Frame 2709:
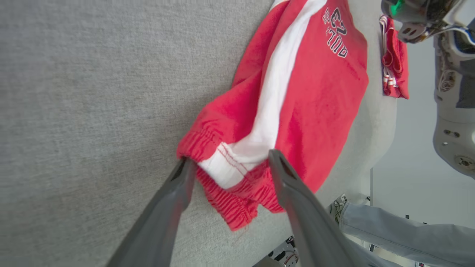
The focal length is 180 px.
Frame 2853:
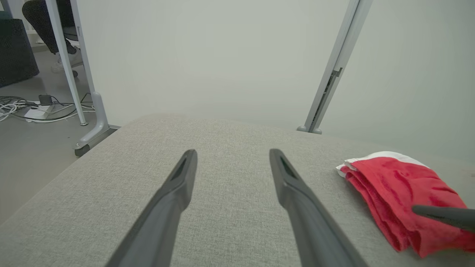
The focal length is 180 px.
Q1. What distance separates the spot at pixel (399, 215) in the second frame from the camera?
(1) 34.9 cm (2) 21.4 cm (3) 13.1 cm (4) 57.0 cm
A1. (2) 21.4 cm

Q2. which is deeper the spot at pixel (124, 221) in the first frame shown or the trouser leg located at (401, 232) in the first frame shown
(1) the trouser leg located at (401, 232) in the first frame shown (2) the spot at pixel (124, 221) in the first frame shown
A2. (1) the trouser leg located at (401, 232) in the first frame shown

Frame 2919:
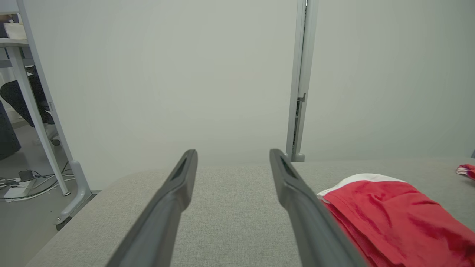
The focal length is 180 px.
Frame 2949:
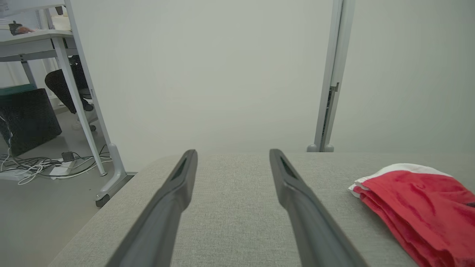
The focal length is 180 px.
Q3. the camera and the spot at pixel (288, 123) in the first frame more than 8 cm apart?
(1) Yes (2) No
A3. (1) Yes

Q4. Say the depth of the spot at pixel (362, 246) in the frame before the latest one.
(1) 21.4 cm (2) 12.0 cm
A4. (1) 21.4 cm

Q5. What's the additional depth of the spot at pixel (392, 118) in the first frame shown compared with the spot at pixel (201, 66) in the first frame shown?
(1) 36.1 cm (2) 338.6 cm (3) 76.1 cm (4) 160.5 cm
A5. (1) 36.1 cm

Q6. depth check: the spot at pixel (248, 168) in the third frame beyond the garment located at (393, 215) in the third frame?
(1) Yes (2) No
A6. (1) Yes

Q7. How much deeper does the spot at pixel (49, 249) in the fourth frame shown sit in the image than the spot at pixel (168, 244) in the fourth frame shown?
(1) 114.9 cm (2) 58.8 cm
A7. (2) 58.8 cm

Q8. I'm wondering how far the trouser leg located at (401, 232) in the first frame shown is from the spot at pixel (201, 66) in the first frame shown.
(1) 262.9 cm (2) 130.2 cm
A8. (2) 130.2 cm

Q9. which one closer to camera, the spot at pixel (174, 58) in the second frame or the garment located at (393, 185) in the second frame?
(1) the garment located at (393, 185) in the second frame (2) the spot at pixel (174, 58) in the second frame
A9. (1) the garment located at (393, 185) in the second frame

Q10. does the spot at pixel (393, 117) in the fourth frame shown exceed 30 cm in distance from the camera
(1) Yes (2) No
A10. (1) Yes

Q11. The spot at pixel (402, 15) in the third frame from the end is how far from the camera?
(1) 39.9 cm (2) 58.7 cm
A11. (2) 58.7 cm

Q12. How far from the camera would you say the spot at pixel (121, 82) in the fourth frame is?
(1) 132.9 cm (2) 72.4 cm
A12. (2) 72.4 cm

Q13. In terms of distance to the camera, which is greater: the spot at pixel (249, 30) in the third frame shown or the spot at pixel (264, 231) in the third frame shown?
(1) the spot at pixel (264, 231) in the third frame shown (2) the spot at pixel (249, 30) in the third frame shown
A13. (2) the spot at pixel (249, 30) in the third frame shown

